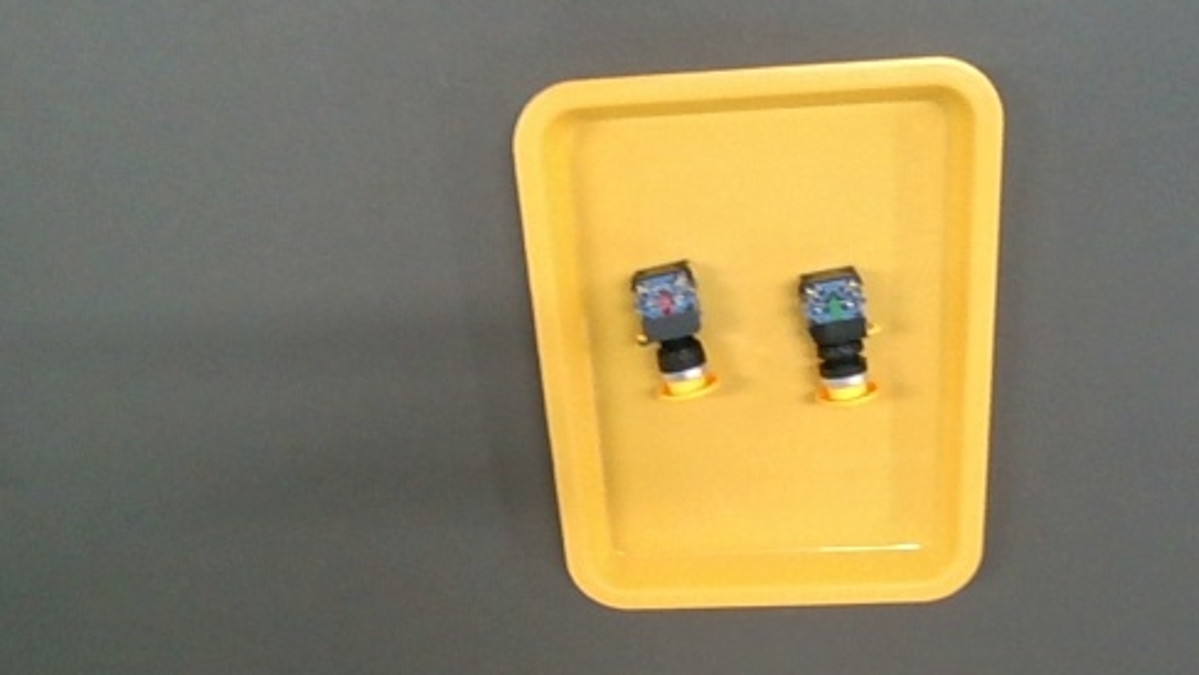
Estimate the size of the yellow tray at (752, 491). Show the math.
Real span ≈ 33.4 cm
Edges: (755, 70), (781, 603)
Span in pixels = √((781 - 755)² + (603 - 70)²) = 534 px
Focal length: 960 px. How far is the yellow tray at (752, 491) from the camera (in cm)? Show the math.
Distance = focal length × real span / span in pixels = 960 × 33.4 / 534 = 60.0 cm
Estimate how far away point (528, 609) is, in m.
0.673
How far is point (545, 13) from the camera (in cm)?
53.1
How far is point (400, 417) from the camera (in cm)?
62.7
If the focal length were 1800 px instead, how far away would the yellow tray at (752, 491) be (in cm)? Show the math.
Distance = focal length × real span / span in pixels = 1800 × 33.4 / 534 = 112.6 cm
